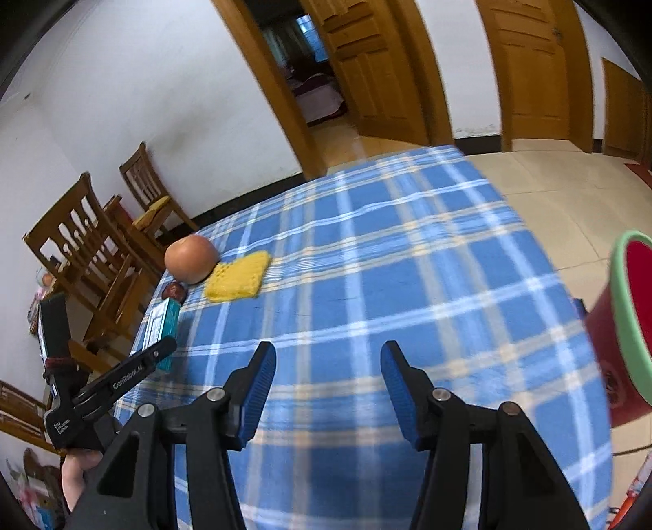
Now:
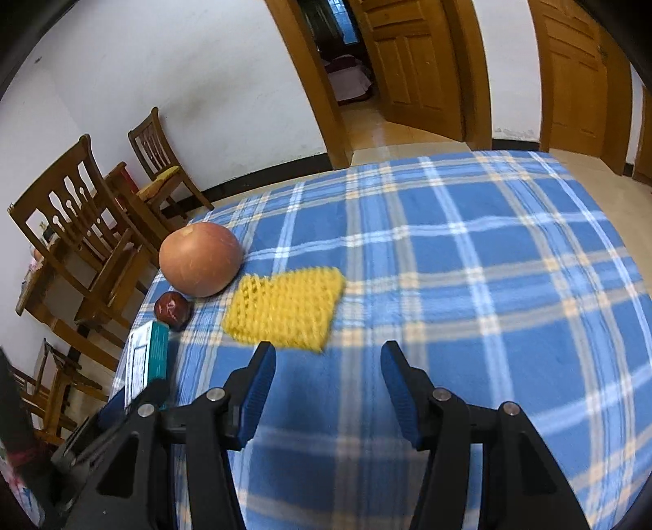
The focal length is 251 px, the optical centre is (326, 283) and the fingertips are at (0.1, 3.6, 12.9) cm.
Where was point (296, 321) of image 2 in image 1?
[242, 281]
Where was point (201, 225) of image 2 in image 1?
[190, 237]
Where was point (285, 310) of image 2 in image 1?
[237, 277]
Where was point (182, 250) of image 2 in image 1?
[179, 253]
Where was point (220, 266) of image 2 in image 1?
[203, 262]
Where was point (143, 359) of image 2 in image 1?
[159, 324]
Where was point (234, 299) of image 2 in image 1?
[211, 278]
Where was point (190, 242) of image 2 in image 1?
[184, 247]
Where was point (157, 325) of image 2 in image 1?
[171, 301]
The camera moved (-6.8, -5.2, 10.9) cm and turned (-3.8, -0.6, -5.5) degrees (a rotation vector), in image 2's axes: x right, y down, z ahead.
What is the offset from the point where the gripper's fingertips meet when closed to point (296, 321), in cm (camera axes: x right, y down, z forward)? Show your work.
Match in image 1: (242, 281)
Lens distortion: small
Without the rotation = (242, 281) rotated by (3.8, 0.6, 5.5) degrees = (246, 256)
Shift in y = 256 - 321 = -65 px
Pixels from centre = 256 - 283 = -27 px
Depth = (focal length * move down - pixels from centre * move ahead) / shift = (251 * (-5.2) - (-27) * 10.9) / (-65) = (-1305.2 - (-294.3)) / (-65) = -1010.9 / (-65) = 15.6 cm
Right of the camera = (x - centre x) * depth / focal length = (296 - 326) * 15.6 / 251 = -1.9 cm
Down from the camera = (y - centre y) * depth / focal length = (321 - 283) * 15.6 / 251 = 2.4 cm
From the fingertips = (right, down, depth) - fingertips = (-1.9, 2.4, 15.6) - (0.1, 3.6, 12.9) = (-2.0, -1.2, 2.7) cm
If I closed now, would that point be between the fingertips? no
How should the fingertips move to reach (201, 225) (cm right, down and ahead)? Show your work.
Match in image 1: (190, 237)
Lens distortion: too large to triangulate
Depth by eye: about 19.3 cm
Right of the camera: about -10.9 cm
Down from the camera: about -5.0 cm
From the fingertips = (right, down, depth) - fingertips = (-10.9, -5.0, 19.3) - (0.1, 3.6, 12.9) = (-11.0, -8.6, 6.4) cm
If I closed now, would that point be between the fingertips? no
